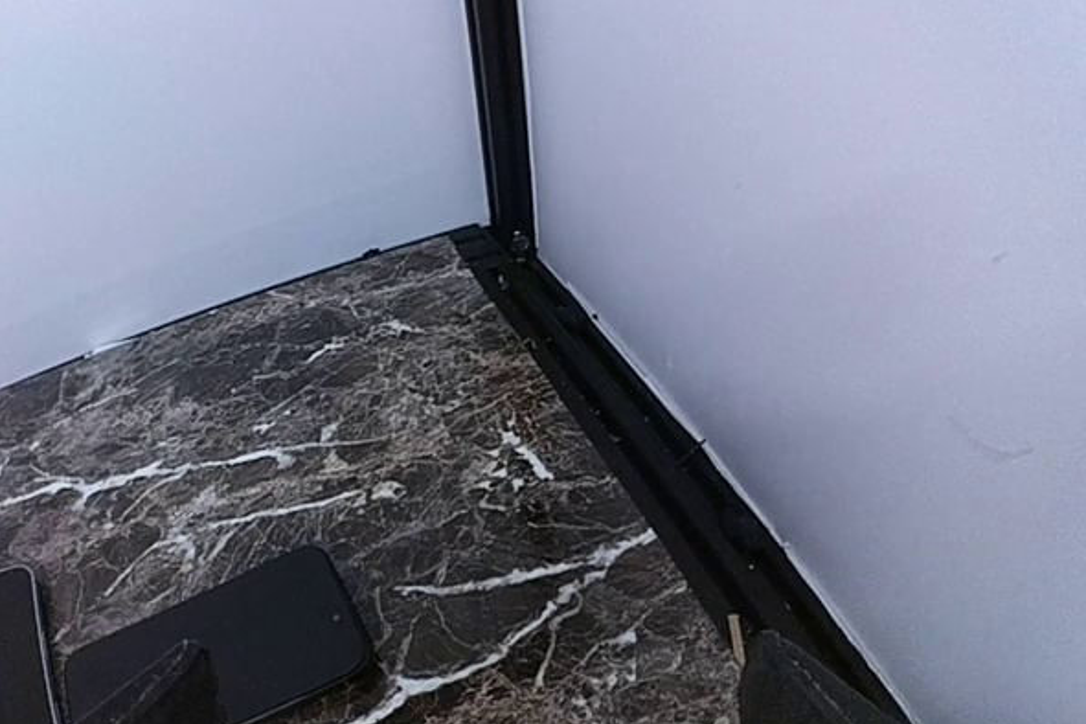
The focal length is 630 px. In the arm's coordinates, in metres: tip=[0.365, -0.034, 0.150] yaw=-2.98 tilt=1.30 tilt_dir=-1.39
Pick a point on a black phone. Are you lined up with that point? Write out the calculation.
Black phone: pixel (10, 715)
Spot straight below the gripper: below the picture
Error right in the picture ≈ -0.236 m
Error up in the picture ≈ 0.012 m
Picture right, in the arm's axes = (cos(yaw), sin(yaw)) = (cos(-2.98), sin(-2.98)) = (-0.987, -0.161)
Picture up, in the arm's axes = (-sin(yaw), cos(yaw)) = (0.161, -0.987)
Move = error right · picture right + error up · picture up = -0.236 · (-0.987, -0.161) + 0.012 · (0.161, -0.987) = (0.235, 0.026) m
Target = tip + move = (0.365, -0.034) + (0.235, 0.026) = (0.600, -0.008) m
Length of the move = √(0.235² + 0.026²) = 0.236 m
Lined up (within 0.02 m)? 0.236 ≥ 0.02, so no
